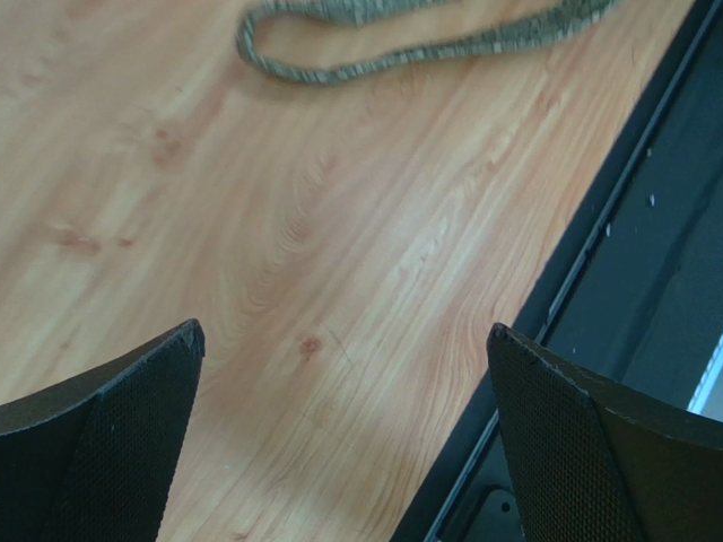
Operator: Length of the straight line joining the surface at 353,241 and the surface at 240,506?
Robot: I'd say 0.192 m.
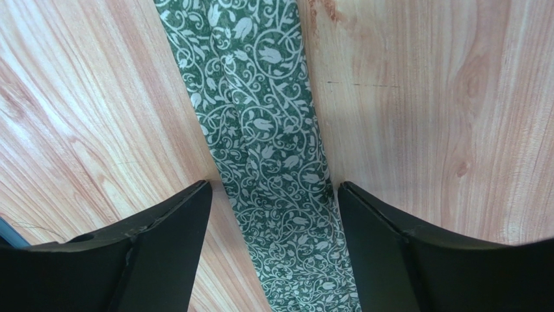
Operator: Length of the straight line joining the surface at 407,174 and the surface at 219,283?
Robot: I'd say 0.144 m.
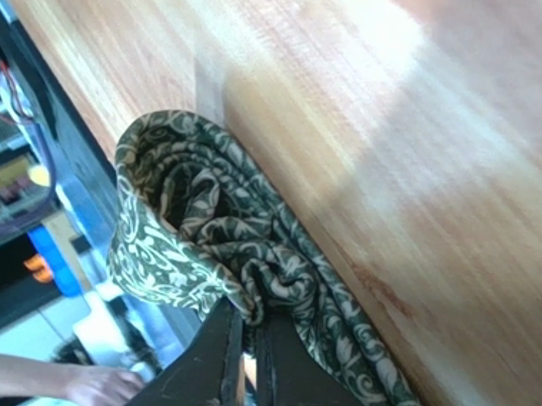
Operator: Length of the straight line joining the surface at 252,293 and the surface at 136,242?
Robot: I'd say 0.030 m.
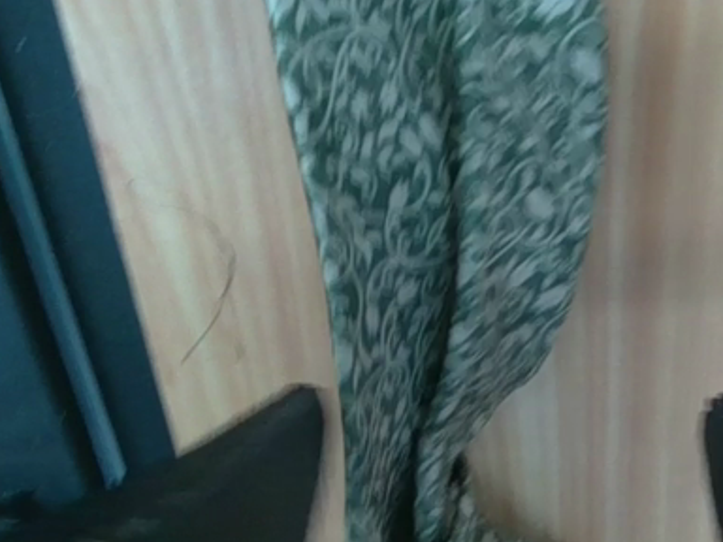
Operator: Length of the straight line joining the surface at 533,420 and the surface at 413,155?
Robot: I'd say 0.089 m.
